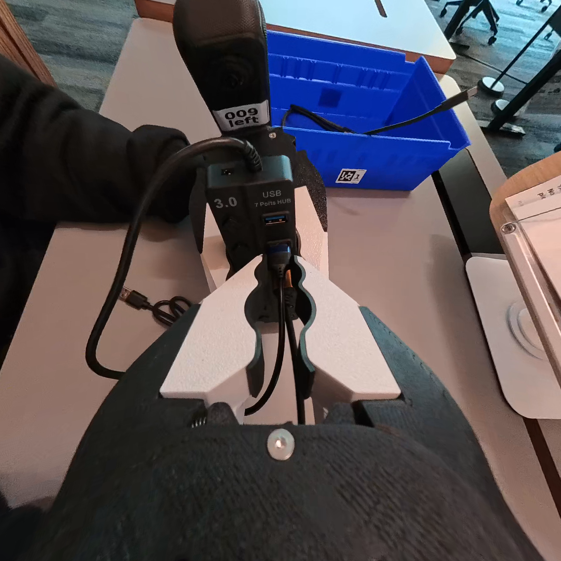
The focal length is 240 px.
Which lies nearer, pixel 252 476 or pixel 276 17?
pixel 252 476

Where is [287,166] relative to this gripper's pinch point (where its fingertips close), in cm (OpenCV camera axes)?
(0.4, -4.3, -3.4)

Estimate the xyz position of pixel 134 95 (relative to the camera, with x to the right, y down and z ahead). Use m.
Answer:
(-0.249, -0.315, 0.401)

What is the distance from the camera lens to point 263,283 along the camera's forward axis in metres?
0.130

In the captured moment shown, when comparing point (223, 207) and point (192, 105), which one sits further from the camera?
point (192, 105)

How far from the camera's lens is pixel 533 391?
1.004 feet

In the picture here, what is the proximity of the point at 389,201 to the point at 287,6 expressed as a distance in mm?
567

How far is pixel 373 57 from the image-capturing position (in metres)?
0.394

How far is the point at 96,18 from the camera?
65.41 inches

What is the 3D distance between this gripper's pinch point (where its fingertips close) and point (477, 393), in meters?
0.329

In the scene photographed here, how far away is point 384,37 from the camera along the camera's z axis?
1.892ft

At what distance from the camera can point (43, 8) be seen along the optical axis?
5.281ft

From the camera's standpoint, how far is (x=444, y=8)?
2.624 meters

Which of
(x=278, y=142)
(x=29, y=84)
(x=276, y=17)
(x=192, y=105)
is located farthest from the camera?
(x=276, y=17)

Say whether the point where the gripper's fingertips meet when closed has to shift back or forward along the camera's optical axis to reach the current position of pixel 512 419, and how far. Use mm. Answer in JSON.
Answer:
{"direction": "forward", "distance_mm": 139}

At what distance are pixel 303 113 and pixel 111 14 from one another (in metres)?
2.415

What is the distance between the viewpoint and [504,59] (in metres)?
2.485

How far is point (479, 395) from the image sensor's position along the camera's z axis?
0.972 feet

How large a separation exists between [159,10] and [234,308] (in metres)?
0.741

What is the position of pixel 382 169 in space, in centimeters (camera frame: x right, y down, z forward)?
(15.6, -16.9, 35.8)

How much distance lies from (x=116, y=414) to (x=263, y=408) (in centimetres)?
22.3

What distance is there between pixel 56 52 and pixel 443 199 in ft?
7.764

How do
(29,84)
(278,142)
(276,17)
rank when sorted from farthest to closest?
1. (276,17)
2. (29,84)
3. (278,142)

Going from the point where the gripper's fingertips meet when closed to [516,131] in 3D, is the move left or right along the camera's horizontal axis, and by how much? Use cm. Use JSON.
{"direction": "right", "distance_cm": 190.9}

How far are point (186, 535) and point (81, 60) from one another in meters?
2.373

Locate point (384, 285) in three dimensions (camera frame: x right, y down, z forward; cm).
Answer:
(14.9, 0.6, 33.8)

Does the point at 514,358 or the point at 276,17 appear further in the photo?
the point at 276,17
